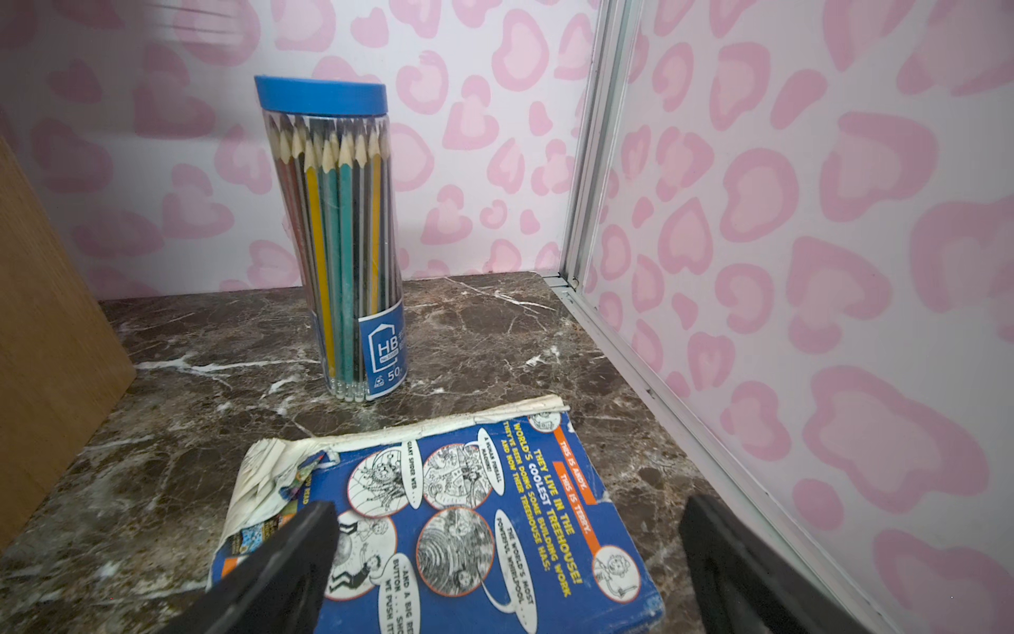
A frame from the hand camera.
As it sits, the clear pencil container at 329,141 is two hundred millimetres tall.
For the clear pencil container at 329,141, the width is sixty-four millimetres.
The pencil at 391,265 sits two hundred fifty-two millimetres from the camera.
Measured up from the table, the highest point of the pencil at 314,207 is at one hundred seventy-two millimetres.
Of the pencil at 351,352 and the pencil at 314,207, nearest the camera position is the pencil at 314,207.
